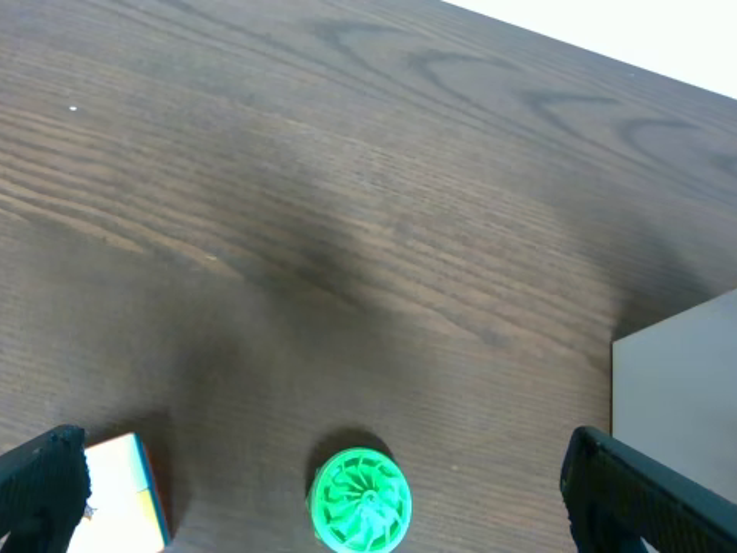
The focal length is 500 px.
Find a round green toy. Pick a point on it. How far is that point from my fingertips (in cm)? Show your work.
Where the fingertips would meet: at (314, 453), depth ≈ 9.5 cm
Round green toy: at (361, 501), depth ≈ 24.9 cm
Forward = object depth − fingertip depth = 24.9 − 9.5 = 15.4 cm
Right of the fingertips ≈ 2.2 cm
Down from the fingertips ≈ 7.9 cm
Straight-line distance = √(forward² + right² + down²) = √(15.4² + 2.2² + 7.9²) = 17.4 cm
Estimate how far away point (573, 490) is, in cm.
9.2
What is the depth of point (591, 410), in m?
0.328
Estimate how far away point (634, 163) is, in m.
0.444
